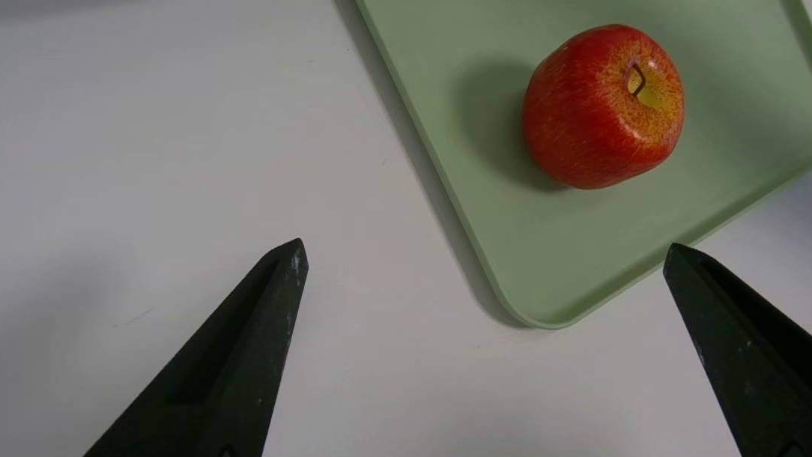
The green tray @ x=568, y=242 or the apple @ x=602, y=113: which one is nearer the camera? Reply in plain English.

Comparing the green tray @ x=568, y=242 and the apple @ x=602, y=113, the smaller distance from the camera belongs to the apple.

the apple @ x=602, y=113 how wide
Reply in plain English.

The real width of the apple @ x=602, y=113 is roughly 8.0 cm.

